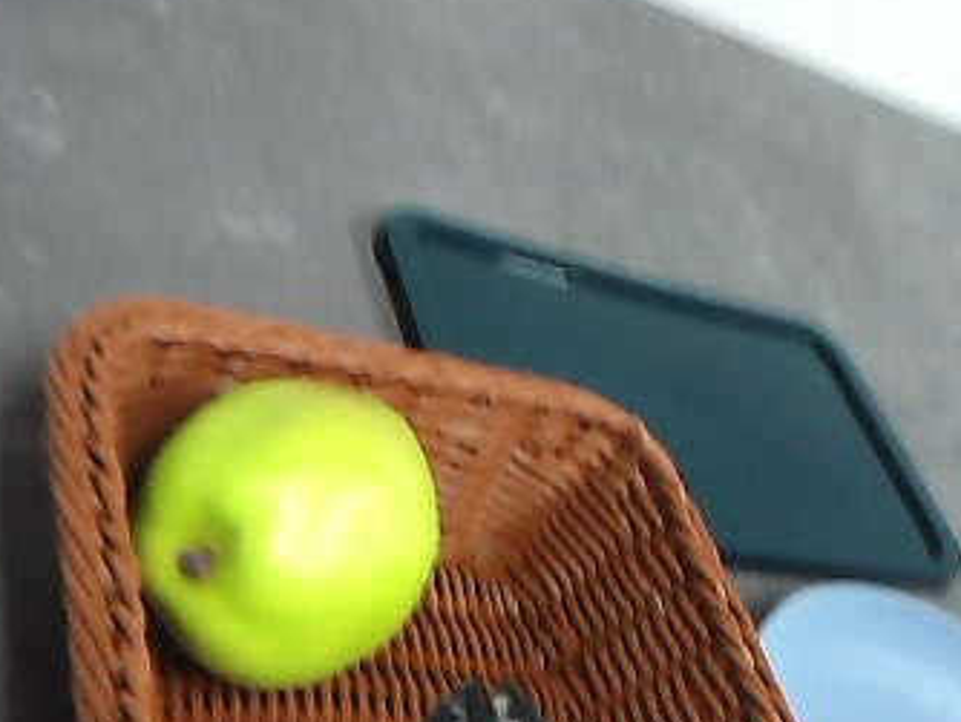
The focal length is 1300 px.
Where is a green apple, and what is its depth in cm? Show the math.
Position in the image: (286, 504)
Edge pixels: (287, 381), (287, 686)
Size in the image = 686 - 381 = 305 px
Actual size ≈ 7.2 cm
Depth = focal length × actual size / size in the image = 1300 × 7.2 / 305 = 30.7 cm
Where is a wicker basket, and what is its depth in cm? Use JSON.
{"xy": [582, 591], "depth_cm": 40.6}
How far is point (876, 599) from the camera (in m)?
0.500
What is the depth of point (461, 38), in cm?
68.0
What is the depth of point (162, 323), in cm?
32.7
